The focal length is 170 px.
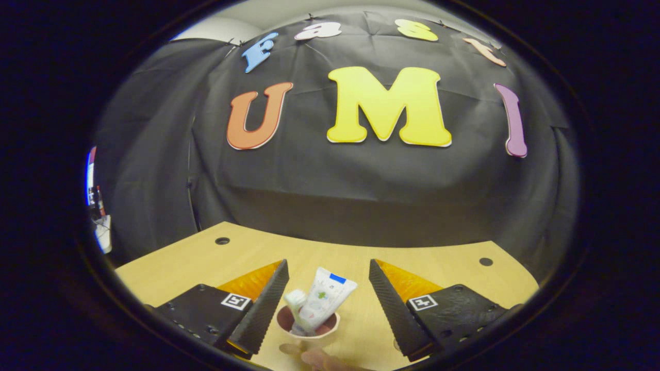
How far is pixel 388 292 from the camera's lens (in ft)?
0.280

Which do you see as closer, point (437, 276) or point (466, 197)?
point (437, 276)

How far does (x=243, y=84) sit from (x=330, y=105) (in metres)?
0.514

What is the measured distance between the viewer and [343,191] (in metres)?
0.462

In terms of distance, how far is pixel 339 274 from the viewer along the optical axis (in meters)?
0.351

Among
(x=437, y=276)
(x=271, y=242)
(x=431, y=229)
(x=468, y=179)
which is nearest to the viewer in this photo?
(x=437, y=276)

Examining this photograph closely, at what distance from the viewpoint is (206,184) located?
62.9 centimetres

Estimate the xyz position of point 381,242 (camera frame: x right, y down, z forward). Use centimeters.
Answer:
(15.5, 18.9, 47.7)

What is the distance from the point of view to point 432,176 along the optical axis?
0.384 m

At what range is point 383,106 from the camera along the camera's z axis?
15.92 inches

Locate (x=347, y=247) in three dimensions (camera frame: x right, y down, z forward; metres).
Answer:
(0.050, 0.205, 0.486)

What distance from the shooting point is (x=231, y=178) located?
22.52 inches

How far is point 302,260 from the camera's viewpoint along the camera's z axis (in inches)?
15.94

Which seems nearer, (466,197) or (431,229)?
(466,197)

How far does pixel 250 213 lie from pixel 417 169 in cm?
59.3

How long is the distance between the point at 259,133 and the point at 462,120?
2.206 feet

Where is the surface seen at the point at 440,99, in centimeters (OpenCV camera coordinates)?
(32.0, -30.3, 33.8)

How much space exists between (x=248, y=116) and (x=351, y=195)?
0.534 meters

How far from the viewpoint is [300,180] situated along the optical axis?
491mm

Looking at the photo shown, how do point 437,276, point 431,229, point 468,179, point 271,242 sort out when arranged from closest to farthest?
1. point 437,276
2. point 468,179
3. point 431,229
4. point 271,242

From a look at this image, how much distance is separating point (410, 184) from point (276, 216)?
1.445 feet

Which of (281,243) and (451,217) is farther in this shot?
(281,243)

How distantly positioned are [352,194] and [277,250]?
0.297 meters
